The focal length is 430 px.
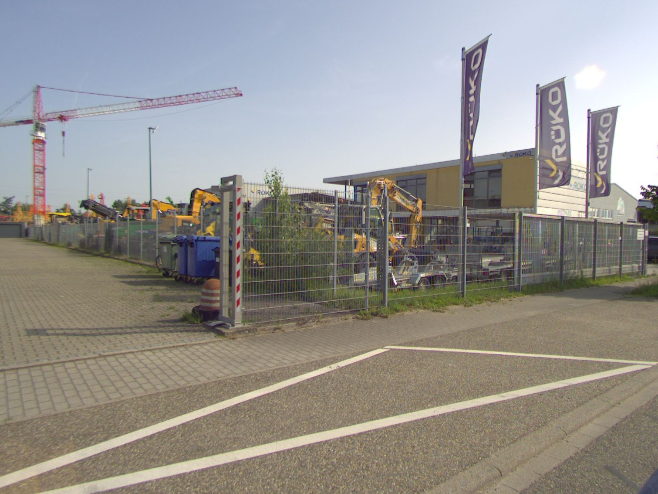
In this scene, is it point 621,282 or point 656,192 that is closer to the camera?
point 656,192

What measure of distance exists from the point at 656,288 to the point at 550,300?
4043 mm

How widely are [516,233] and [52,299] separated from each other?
35.2ft

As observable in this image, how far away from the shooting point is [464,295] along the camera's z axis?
966 cm

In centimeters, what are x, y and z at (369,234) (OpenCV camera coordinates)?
(74, -22, 793)

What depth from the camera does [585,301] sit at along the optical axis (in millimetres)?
10015

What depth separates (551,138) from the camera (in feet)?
42.6

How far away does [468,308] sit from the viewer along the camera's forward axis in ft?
28.2

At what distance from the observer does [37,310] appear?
301 inches

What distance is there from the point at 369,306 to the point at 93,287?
7.25m

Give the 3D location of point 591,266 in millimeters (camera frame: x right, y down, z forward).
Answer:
(8968, 621, 14712)

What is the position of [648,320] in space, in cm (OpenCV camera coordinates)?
(598, 131, 804)

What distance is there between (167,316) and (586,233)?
44.3ft

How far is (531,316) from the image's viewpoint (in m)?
7.96

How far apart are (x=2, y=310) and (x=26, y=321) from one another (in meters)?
1.34

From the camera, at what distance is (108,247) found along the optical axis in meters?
26.3

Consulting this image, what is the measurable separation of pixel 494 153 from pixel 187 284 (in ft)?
96.2

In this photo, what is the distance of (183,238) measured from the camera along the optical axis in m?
12.4

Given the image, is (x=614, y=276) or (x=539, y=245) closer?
(x=539, y=245)

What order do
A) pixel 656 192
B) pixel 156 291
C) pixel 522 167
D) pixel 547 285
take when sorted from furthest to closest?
pixel 522 167
pixel 656 192
pixel 547 285
pixel 156 291

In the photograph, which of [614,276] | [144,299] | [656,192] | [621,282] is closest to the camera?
[144,299]

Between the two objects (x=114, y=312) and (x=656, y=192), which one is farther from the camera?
(x=656, y=192)

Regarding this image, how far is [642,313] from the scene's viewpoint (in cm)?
859
